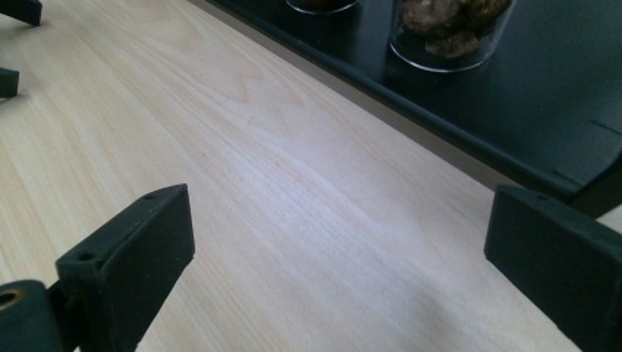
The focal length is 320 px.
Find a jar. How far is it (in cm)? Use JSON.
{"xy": [446, 33], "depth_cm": 16.5}
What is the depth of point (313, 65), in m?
0.209
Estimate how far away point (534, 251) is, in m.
0.078
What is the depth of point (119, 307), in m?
0.062
